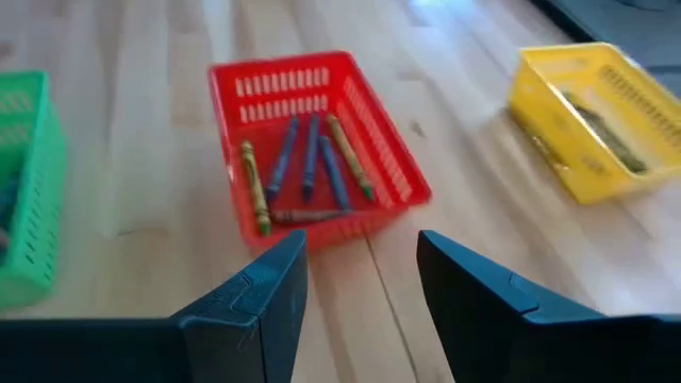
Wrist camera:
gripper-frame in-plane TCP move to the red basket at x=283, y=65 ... Left by 5 cm; up by 5 cm
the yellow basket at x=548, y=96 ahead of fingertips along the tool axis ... 20 cm
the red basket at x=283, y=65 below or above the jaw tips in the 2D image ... Above
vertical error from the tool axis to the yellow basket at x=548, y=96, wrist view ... Up by 3 cm
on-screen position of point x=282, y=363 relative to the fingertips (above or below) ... Below
